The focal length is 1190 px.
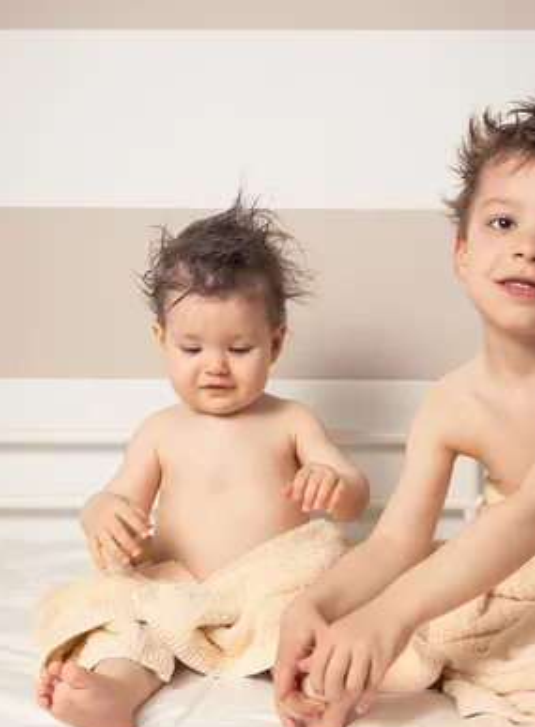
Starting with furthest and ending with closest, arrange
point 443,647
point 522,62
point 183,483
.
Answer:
point 522,62
point 183,483
point 443,647

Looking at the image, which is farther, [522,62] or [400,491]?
[522,62]

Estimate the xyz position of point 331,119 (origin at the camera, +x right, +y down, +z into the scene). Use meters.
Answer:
(0.10, -0.40, 1.96)

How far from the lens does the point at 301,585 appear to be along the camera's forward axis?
1370mm

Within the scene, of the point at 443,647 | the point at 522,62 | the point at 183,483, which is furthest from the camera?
the point at 522,62

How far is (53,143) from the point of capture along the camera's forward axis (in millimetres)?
1994

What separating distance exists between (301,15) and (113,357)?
64 cm

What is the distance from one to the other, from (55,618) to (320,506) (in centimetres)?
34

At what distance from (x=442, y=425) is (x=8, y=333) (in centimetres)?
90

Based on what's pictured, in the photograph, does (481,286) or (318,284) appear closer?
(481,286)

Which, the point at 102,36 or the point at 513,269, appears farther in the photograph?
the point at 102,36

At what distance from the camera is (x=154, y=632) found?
1.29 metres

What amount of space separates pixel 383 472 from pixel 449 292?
12.4 inches

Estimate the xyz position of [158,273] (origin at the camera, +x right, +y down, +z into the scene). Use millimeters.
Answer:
(-148, -122, 1637)

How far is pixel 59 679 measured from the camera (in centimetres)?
117

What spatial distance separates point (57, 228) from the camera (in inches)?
79.1

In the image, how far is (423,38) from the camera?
1943 mm

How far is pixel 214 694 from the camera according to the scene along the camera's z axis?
1.26 m

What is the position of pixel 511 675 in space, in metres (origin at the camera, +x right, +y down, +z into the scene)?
(0.24, 0.31, 1.16)

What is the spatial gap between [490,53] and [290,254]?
45 cm

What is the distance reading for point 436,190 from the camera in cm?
195

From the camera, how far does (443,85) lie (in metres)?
1.94

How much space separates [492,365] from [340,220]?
60 centimetres
